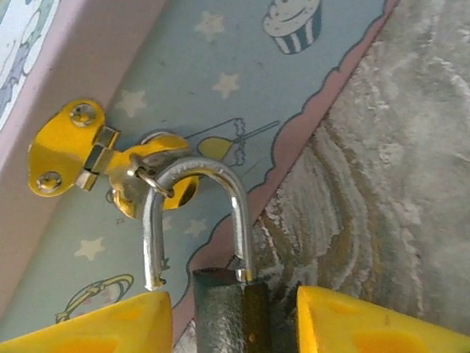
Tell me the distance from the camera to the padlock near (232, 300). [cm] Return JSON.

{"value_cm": 9.7}

